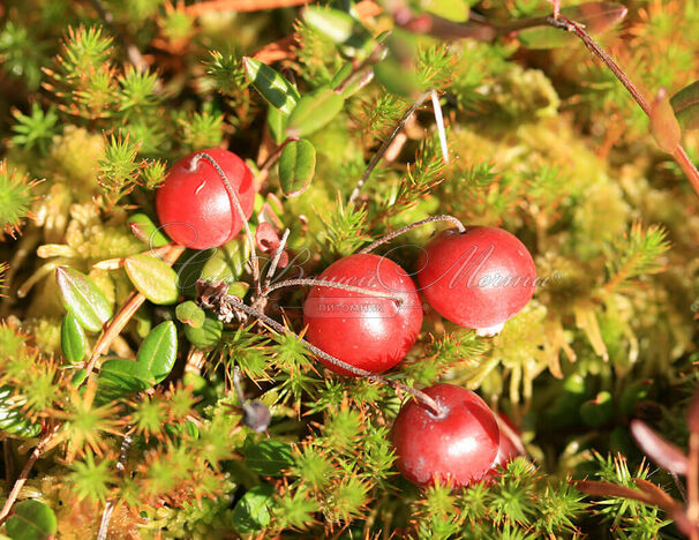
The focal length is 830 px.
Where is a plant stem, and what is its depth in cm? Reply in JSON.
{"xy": [342, 364], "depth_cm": 7.9}
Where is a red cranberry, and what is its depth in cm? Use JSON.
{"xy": [363, 314], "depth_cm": 8.0}
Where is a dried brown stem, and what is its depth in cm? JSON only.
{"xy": [411, 227], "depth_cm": 8.3}
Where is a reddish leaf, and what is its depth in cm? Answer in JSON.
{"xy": [664, 124], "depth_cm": 8.2}
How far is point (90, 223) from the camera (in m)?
0.092
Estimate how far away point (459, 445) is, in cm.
7.9
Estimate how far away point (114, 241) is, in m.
0.091
